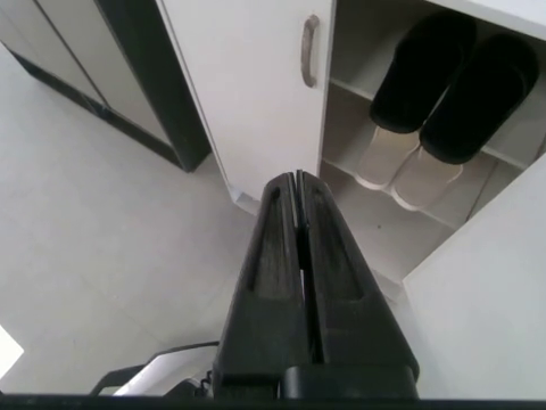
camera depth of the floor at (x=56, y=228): 123 cm
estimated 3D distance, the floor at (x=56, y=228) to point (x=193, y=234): 48 cm
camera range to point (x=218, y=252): 113 cm
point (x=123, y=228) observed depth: 120 cm
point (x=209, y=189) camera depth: 121 cm
